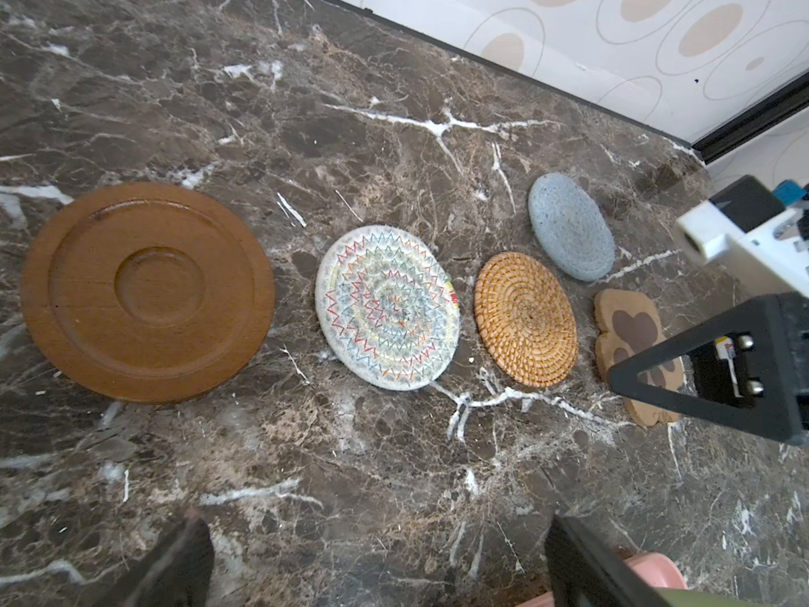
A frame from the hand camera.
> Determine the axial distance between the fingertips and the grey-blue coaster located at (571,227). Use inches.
11.8
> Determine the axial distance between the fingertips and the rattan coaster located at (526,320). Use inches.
8.3
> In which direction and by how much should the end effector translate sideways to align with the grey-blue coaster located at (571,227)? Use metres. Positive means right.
0.187
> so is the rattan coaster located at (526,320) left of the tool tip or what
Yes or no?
No
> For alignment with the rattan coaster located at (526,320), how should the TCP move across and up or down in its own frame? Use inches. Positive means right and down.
(4.7, 1.8)
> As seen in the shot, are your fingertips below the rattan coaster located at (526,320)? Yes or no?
Yes
